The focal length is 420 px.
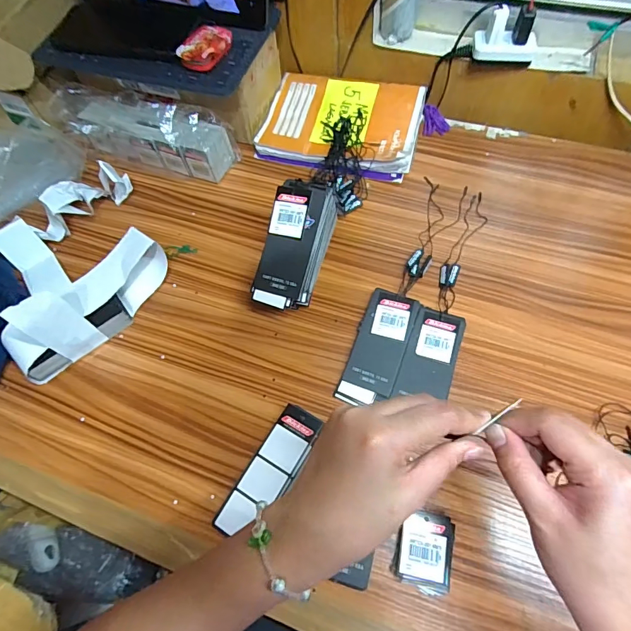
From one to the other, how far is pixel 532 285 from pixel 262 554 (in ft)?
1.259

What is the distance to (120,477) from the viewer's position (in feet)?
1.279

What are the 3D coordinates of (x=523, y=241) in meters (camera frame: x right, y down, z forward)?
(0.239, -0.085, 0.479)

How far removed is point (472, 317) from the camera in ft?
1.445

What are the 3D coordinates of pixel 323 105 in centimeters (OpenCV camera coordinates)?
(1.1, -29.0, 57.6)

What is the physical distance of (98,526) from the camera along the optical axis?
0.374 metres

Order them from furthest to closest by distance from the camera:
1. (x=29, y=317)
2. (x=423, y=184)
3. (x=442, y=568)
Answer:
(x=423, y=184) > (x=29, y=317) > (x=442, y=568)

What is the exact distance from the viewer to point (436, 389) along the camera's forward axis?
40.5cm

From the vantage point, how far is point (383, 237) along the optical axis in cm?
49.6

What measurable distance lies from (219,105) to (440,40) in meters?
0.298

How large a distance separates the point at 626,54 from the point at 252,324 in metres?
0.558

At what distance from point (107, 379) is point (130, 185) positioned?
0.849ft

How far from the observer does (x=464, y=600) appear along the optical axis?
13.08 inches

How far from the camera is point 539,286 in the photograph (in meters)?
0.451

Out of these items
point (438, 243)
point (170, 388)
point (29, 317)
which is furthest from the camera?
point (438, 243)

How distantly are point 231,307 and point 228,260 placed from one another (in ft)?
0.218

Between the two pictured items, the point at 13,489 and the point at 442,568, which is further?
the point at 13,489

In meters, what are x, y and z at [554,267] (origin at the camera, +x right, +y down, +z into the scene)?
(0.264, -0.053, 0.459)

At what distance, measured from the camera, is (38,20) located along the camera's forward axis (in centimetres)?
51.8

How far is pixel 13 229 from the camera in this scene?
478 millimetres

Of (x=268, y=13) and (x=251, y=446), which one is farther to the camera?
(x=268, y=13)

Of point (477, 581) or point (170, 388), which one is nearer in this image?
point (477, 581)

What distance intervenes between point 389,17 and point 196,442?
0.548 metres
